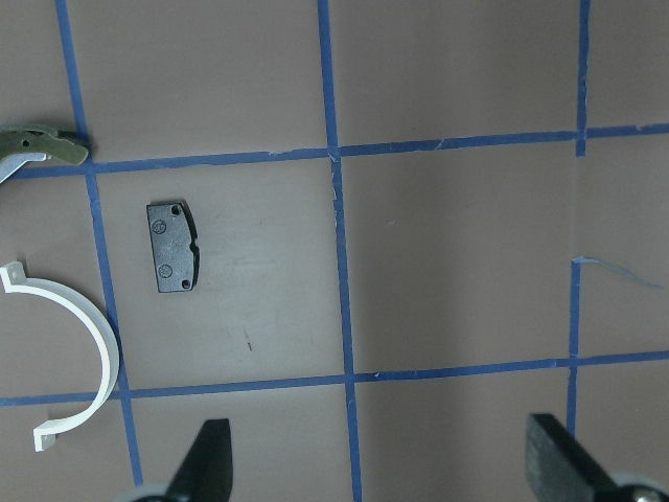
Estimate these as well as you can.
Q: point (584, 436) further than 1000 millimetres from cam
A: Nope.
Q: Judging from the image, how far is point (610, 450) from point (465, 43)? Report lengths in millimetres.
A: 466
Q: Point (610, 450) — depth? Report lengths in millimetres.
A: 541
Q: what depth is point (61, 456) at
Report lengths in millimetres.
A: 530
